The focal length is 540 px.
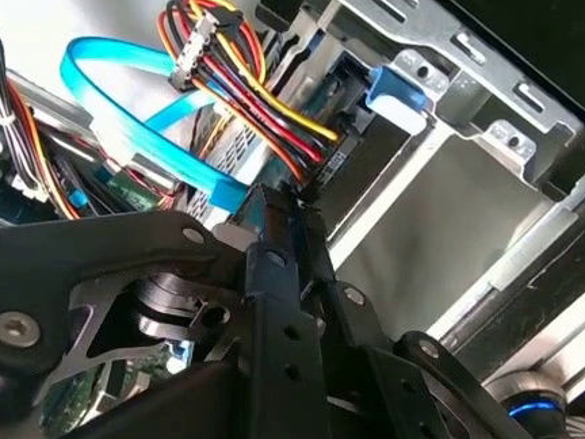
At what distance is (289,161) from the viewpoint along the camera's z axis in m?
0.156

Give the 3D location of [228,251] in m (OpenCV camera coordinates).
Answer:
(-0.014, 0.007, 0.115)

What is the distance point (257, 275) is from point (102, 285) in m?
0.031

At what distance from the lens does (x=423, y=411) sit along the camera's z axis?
8.9 centimetres

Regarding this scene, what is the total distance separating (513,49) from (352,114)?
0.142ft

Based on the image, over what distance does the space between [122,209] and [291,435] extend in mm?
201

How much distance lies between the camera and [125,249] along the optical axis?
9.4 centimetres

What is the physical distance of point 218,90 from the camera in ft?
0.493

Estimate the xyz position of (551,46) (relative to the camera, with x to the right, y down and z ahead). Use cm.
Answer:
(6.0, -4.0, 13.3)

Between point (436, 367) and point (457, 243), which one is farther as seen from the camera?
point (457, 243)

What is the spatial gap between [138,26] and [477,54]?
199 millimetres

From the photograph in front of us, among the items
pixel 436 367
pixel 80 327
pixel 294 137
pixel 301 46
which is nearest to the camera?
pixel 80 327

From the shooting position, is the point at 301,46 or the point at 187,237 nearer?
the point at 187,237

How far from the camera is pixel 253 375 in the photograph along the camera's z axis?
77mm

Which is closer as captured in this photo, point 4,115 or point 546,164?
point 546,164

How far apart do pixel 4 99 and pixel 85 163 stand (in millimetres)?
45

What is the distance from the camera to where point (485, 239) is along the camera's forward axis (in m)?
0.205

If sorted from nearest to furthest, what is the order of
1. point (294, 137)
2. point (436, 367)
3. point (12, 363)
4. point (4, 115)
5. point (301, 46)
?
point (12, 363) < point (436, 367) < point (294, 137) < point (301, 46) < point (4, 115)

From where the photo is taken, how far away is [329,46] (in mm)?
161

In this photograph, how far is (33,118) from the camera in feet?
0.752

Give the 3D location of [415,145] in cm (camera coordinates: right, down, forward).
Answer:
(3.6, -2.1, 16.3)

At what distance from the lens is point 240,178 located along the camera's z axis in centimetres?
16.7

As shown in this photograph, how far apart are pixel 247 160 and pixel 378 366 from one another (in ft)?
0.288
